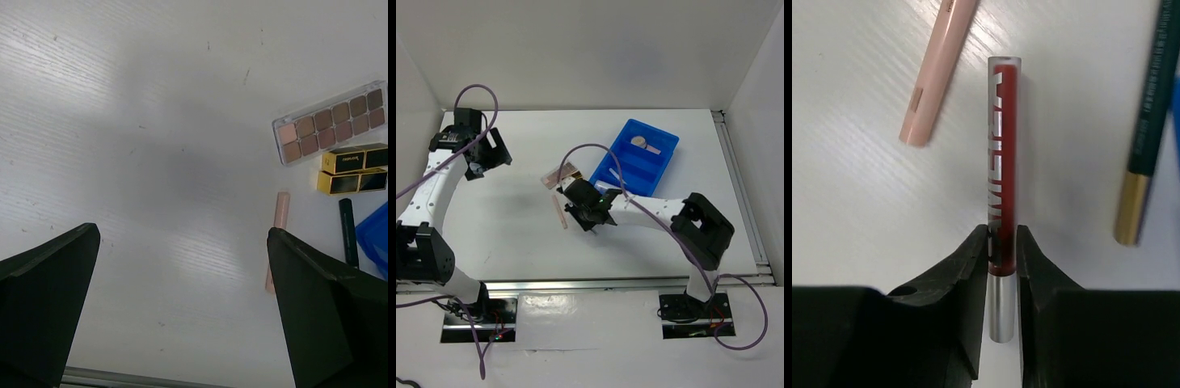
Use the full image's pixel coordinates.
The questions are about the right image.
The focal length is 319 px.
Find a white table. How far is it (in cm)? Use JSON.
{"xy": [830, 202], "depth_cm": 16.5}
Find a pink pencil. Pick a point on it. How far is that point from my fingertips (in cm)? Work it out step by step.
Where the fingertips would meet: at (1002, 232), depth ≈ 14.9 cm
Pink pencil: at (933, 77), depth ≈ 14.3 cm
Ahead = object depth − fingertip depth = 14.3 − 14.9 = -0.6 cm
Right of the fingertips ≈ -3.1 cm
Down from the fingertips ≈ -7.1 cm
Straight-line distance = √(ahead² + right² + down²) = √((-0.6)² + (-3.1)² + (-7.1)²) = 7.8 cm
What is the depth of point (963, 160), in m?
0.160
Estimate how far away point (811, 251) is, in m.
0.174
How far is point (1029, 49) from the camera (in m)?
0.144
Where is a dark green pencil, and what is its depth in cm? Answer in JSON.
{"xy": [1153, 105], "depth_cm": 14.7}
